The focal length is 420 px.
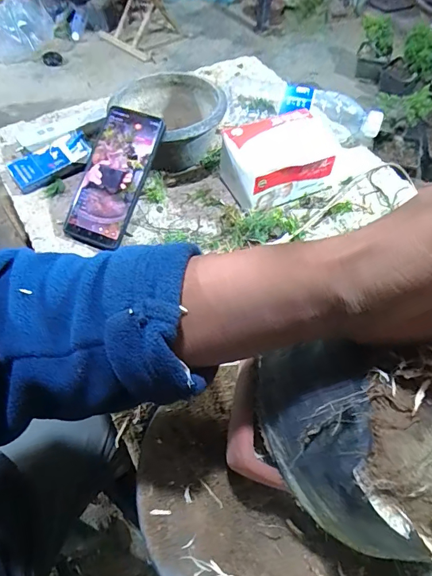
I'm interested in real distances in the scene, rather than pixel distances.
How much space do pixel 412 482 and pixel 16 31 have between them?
93.91 inches

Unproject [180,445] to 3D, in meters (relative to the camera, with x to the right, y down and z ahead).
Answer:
(-0.031, 0.138, 0.353)

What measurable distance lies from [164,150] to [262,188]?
0.433 feet

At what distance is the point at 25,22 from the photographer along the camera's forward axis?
2.063 m

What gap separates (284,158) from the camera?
51.4 centimetres

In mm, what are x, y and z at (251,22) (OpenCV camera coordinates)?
(152, -1140, 1962)

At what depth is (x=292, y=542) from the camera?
31.0 centimetres

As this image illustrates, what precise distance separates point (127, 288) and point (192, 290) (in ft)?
0.116

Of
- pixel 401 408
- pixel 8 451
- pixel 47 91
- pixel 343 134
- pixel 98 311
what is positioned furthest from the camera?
pixel 47 91

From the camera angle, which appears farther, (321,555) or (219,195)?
(219,195)

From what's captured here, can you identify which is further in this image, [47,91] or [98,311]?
[47,91]

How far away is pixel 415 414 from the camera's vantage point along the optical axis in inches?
7.98

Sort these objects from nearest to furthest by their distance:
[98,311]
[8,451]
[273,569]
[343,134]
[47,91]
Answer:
[98,311], [273,569], [8,451], [343,134], [47,91]

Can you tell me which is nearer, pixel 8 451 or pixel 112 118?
pixel 8 451

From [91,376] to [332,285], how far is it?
141 mm

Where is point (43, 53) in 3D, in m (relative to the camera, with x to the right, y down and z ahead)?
(-0.749, -1.007, 1.909)

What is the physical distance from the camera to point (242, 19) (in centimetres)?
198.8

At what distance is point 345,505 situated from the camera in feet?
0.787

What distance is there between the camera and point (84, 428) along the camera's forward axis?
526mm

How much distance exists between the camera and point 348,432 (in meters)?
0.224

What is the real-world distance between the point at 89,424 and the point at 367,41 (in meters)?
1.870

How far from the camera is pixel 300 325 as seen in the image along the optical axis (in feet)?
0.708

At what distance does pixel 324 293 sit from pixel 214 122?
0.410m
